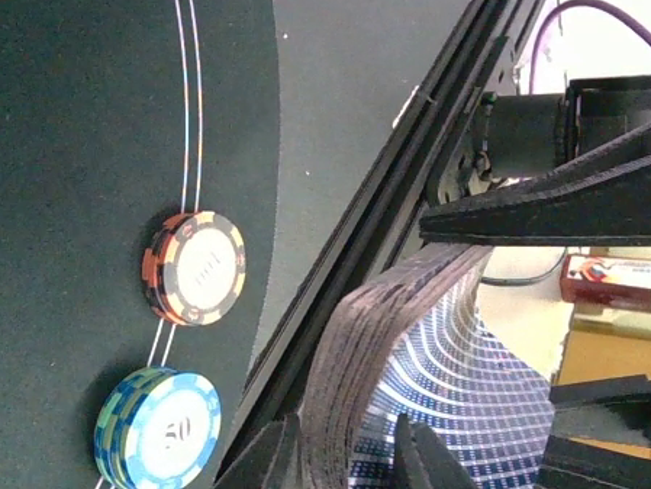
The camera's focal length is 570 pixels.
Operator: Does the spot at pixel 123,470 appear deeper in the image than the spot at pixel 363,173? Format: JSON
Robot: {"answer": false}
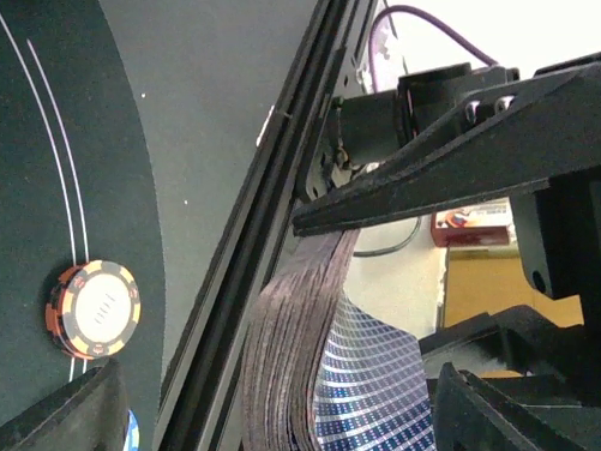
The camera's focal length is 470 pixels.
Operator: Does the spot at pixel 383,122 appear deeper in the image than the spot at pixel 200,90? Format: JSON
Robot: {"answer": true}
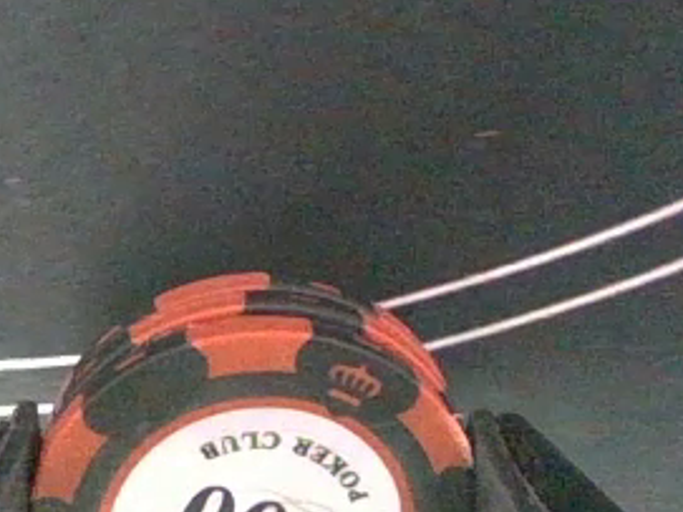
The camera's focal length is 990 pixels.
Operator: Does the spot at pixel 583,417 appear deeper in the image than the spot at pixel 200,127? Format: JSON
Robot: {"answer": true}
